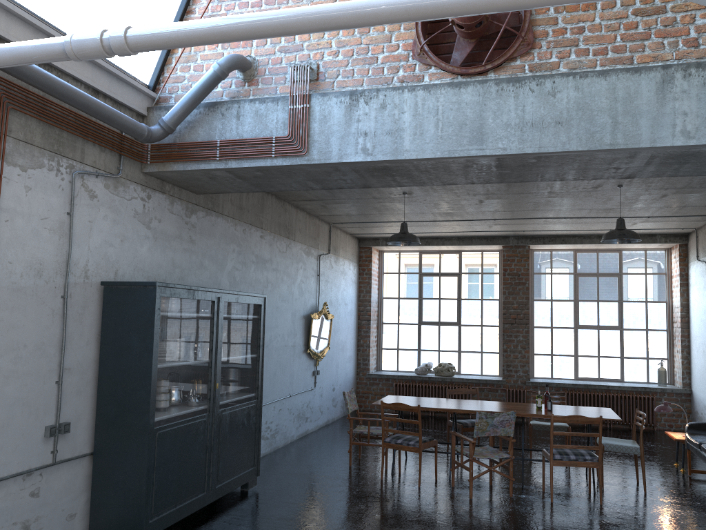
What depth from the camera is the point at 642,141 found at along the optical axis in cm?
486

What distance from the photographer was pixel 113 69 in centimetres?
557

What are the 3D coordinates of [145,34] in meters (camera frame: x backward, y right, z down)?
(-2.40, -0.82, -0.90)

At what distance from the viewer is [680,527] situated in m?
6.17

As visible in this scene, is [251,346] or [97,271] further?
[251,346]

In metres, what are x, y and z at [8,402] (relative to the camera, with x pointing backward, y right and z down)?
(-4.55, -2.56, 1.02)

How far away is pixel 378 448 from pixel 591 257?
6.91 meters

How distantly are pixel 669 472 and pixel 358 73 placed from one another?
7.01 meters

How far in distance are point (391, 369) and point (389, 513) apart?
806 cm

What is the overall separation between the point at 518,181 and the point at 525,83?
3.90 ft

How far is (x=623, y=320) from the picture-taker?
13.2 meters

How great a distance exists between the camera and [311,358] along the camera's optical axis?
1094 cm

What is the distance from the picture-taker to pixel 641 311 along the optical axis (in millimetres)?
13103

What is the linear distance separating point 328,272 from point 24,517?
771 centimetres

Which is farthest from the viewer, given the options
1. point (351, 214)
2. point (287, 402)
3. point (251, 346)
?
point (351, 214)

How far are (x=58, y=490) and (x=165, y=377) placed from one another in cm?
121

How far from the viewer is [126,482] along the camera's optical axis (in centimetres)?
523

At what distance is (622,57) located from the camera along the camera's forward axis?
5067 millimetres

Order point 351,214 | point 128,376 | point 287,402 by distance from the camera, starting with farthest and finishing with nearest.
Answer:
1. point 351,214
2. point 287,402
3. point 128,376

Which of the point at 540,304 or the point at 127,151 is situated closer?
the point at 127,151

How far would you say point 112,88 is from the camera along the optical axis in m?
5.65

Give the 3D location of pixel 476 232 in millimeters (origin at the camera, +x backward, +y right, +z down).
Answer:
(-12804, 2577, -671)

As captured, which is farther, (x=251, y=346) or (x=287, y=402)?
(x=287, y=402)
